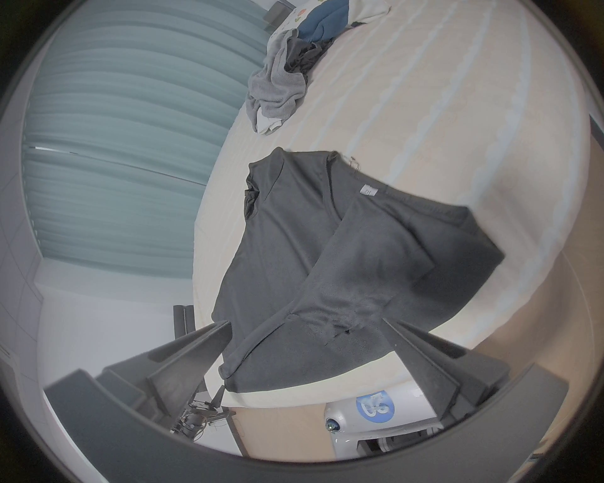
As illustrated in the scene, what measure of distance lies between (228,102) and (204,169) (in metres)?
0.650

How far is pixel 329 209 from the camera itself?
203 mm

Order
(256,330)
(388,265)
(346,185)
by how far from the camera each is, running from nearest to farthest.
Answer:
(388,265), (346,185), (256,330)

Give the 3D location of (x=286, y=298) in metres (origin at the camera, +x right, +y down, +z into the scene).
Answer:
(-0.023, 0.085, 0.236)

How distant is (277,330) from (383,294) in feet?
0.582

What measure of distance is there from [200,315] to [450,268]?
982mm

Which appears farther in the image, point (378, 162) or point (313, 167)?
point (313, 167)

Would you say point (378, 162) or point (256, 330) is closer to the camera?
point (378, 162)

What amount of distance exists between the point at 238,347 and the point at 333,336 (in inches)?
11.37

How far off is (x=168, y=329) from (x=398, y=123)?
2729mm

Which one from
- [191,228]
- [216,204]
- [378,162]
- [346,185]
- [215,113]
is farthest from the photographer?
[191,228]

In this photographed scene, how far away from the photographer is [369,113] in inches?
6.89

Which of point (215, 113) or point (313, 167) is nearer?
point (313, 167)

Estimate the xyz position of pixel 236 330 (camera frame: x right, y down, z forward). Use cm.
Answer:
(-16.2, 21.9, 35.8)

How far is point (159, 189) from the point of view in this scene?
1.239 metres

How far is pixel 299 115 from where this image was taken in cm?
30.2

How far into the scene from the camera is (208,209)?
2.986 feet

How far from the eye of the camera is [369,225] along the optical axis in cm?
15.8

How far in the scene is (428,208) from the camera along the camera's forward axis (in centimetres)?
11.9

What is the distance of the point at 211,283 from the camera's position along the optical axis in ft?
1.960

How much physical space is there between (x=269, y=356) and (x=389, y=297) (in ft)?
0.744

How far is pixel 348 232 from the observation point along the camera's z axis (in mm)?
174

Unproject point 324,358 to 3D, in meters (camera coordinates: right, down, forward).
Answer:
(0.027, 0.135, 0.164)
